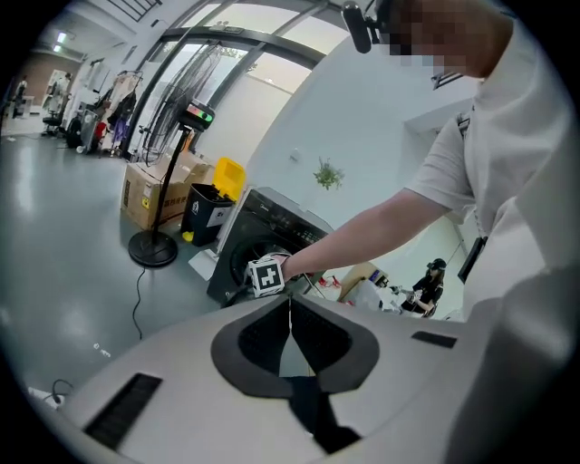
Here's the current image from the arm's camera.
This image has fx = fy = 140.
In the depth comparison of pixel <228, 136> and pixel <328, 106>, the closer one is pixel <328, 106>.
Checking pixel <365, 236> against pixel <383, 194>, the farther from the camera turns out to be pixel <383, 194>.
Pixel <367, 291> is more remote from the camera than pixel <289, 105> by 0.39 meters.
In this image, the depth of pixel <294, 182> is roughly 1.31 meters.
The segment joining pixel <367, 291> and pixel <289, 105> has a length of 2.27 meters.
